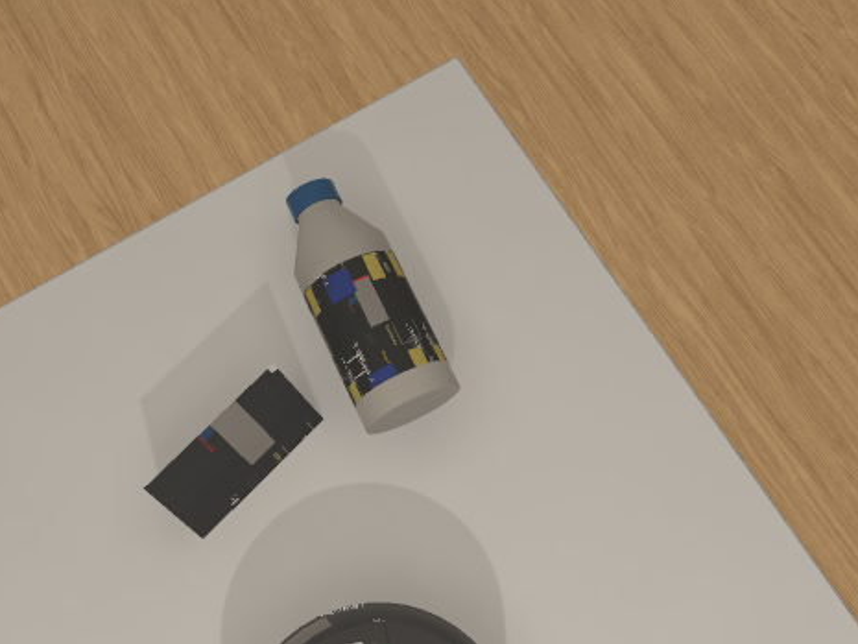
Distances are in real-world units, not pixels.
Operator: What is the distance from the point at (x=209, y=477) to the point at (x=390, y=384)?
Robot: 11 cm.
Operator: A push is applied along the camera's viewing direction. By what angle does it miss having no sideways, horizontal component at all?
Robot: 16°.
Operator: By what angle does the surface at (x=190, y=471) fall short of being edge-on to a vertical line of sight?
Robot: 37°.
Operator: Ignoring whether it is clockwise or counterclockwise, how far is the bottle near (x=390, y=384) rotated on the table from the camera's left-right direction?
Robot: 64°.
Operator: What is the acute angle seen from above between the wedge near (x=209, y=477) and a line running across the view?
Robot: 46°.
